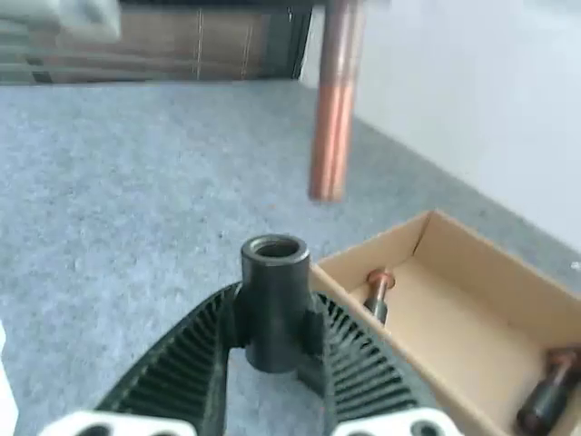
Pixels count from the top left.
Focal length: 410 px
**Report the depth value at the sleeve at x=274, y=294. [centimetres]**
I'd estimate 10.6 centimetres.

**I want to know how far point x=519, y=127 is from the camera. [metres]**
Close to 0.460 metres.

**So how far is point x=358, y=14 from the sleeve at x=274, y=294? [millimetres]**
About 72 millimetres apart.

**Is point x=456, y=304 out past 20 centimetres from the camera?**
yes

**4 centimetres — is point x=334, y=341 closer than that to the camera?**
no

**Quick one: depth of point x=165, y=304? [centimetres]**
Around 27.7 centimetres.

